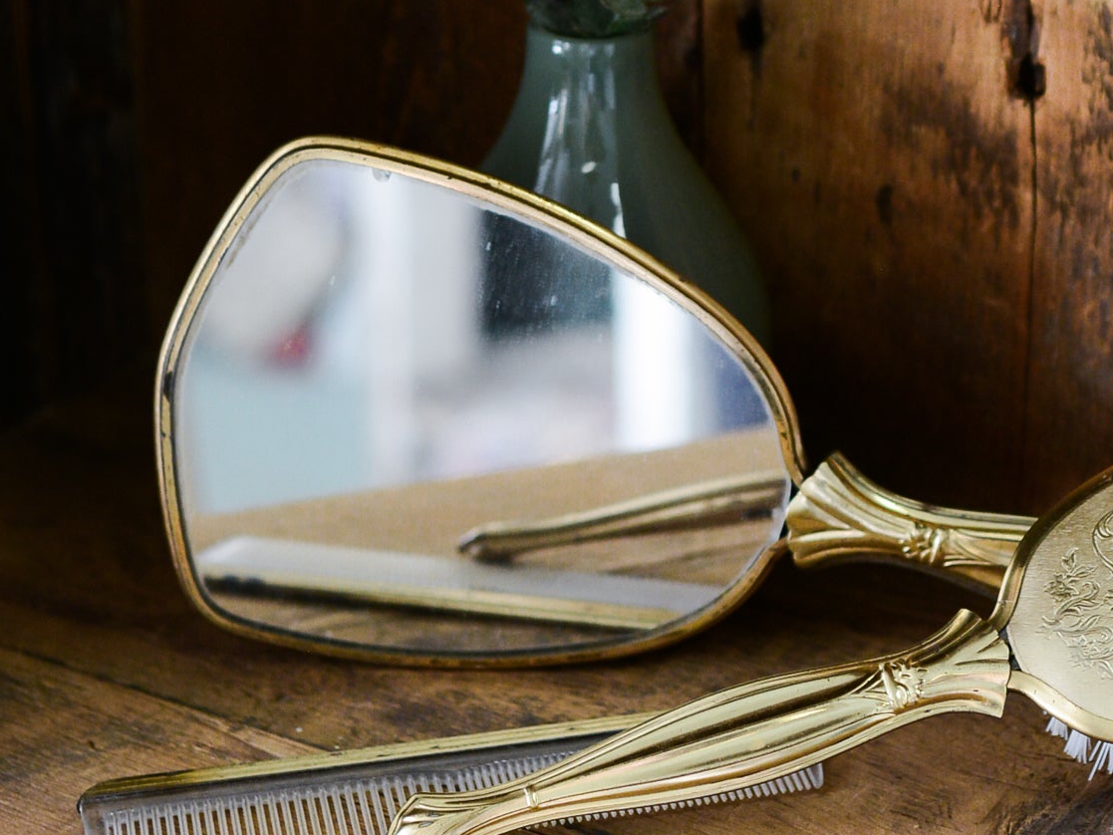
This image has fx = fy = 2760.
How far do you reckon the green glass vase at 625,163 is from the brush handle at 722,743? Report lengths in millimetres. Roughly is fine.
That's roughly 128 millimeters.
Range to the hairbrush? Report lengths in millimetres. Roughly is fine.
Estimated at 522 millimeters.
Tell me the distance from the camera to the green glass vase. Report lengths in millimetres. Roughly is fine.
About 573 millimeters from the camera.
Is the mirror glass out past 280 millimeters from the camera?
Yep.
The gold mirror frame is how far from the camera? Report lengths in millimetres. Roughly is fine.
Around 545 millimeters.
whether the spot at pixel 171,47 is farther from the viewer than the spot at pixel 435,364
Yep.
